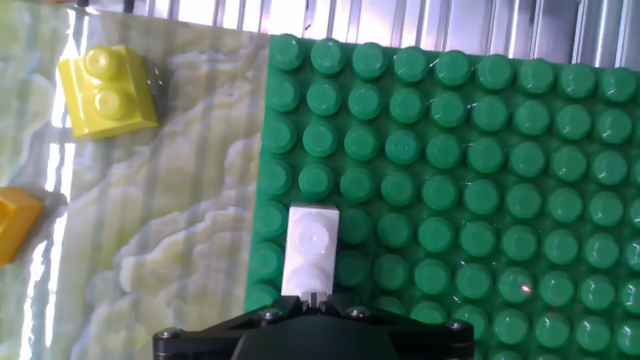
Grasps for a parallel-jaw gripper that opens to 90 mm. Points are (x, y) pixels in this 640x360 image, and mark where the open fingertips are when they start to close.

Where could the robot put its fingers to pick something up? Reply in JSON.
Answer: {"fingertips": [[94, 41], [125, 143]]}

